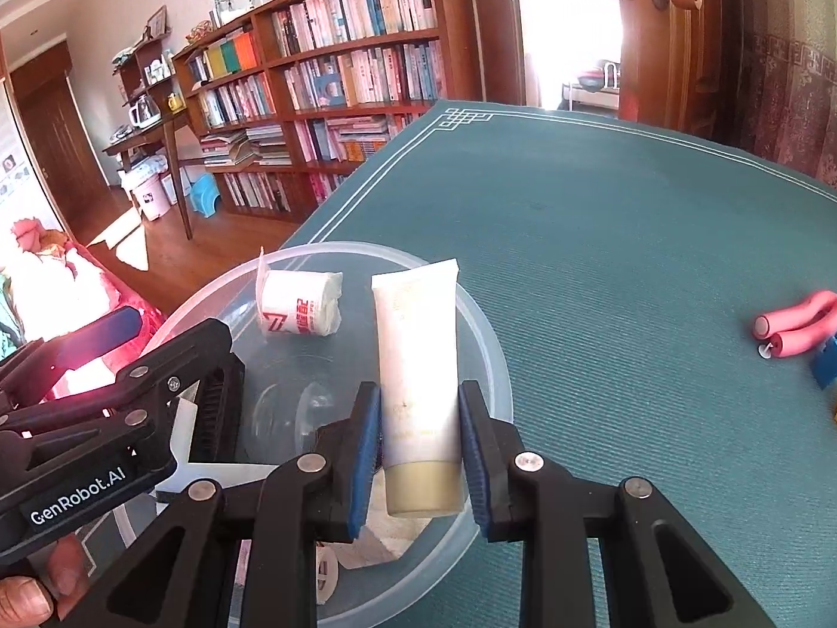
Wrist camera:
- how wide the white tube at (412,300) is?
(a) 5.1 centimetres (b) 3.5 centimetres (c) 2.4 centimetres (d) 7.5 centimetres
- c
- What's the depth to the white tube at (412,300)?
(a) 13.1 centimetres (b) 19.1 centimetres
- a
